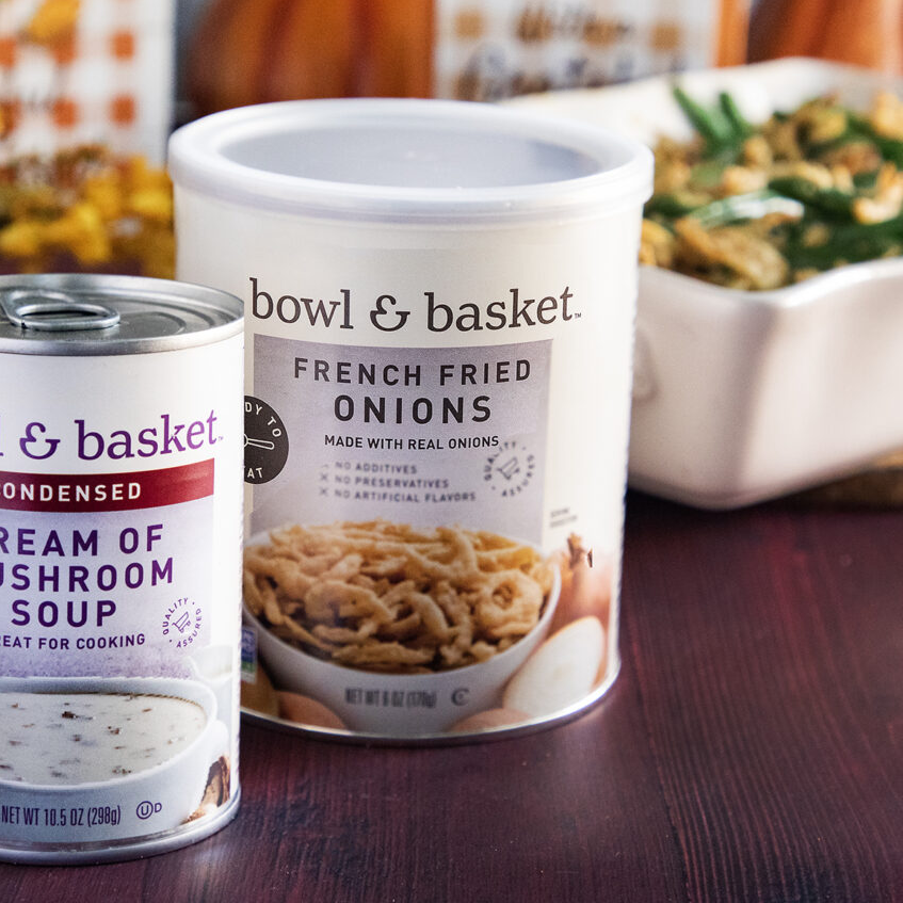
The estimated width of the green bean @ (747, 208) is 0.3 inches.
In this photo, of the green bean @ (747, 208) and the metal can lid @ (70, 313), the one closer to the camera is the metal can lid.
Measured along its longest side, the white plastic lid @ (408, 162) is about 3.9 inches.
